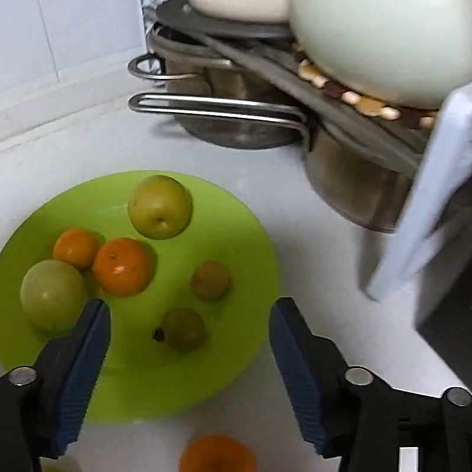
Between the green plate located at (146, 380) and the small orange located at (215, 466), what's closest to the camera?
The small orange sits closer.
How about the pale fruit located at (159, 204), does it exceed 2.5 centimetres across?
yes
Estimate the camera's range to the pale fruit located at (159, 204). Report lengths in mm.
272 millimetres, roughly.
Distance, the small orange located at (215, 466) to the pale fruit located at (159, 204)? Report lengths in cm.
The distance is about 18 centimetres.
